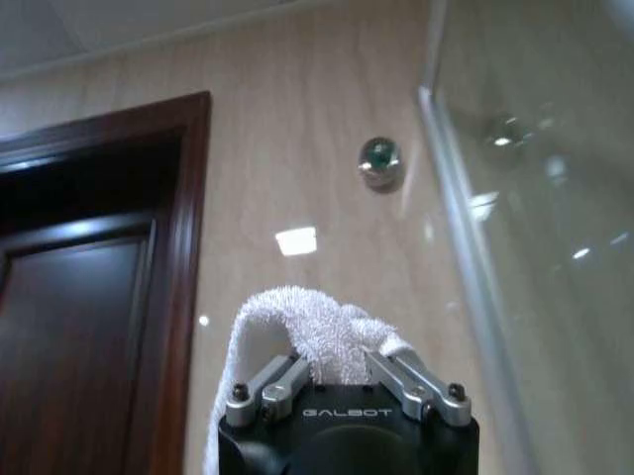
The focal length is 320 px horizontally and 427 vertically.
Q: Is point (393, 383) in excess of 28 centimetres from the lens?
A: no
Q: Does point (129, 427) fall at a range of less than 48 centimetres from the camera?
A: no
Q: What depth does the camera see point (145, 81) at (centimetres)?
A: 88.7 centimetres
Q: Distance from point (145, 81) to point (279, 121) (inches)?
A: 16.6 inches
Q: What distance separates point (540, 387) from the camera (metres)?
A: 0.473 metres
